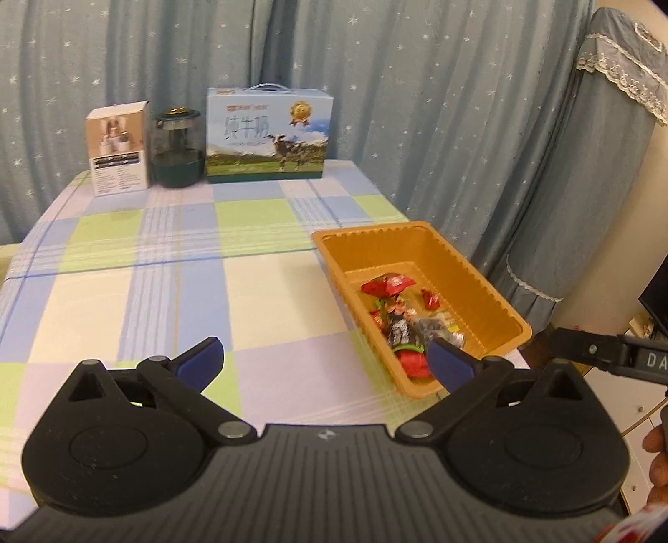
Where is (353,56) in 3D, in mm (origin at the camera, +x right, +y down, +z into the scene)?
(77, -578, 729)

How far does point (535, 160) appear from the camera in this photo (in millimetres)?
1092

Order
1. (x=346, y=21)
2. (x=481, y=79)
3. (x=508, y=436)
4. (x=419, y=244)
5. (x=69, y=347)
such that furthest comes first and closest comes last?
(x=481, y=79), (x=346, y=21), (x=419, y=244), (x=69, y=347), (x=508, y=436)

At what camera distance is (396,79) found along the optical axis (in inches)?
31.61

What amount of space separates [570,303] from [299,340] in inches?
63.02

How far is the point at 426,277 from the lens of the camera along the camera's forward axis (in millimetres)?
498

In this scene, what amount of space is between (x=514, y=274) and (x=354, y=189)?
0.969 meters

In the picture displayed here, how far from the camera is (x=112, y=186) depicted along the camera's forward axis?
0.555m

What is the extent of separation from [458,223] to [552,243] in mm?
433

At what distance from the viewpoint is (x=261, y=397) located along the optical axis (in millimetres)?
304

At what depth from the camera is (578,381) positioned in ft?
0.211

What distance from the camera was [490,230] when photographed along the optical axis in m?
1.375

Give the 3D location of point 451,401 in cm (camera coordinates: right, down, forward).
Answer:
(3.2, 3.5, 7.0)

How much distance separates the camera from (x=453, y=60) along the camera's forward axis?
83.0cm

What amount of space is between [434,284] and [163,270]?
1.393 feet

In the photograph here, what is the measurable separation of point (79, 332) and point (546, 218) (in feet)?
4.777

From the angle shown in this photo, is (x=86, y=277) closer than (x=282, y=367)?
No

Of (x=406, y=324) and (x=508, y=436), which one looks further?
(x=406, y=324)

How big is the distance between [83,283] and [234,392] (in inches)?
11.65

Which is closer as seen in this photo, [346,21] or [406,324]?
[406,324]

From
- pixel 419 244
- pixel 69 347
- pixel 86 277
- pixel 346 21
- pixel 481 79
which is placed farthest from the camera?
pixel 481 79

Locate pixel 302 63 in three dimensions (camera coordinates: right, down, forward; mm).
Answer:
(-61, -520, 689)

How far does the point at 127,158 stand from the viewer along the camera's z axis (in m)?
0.536
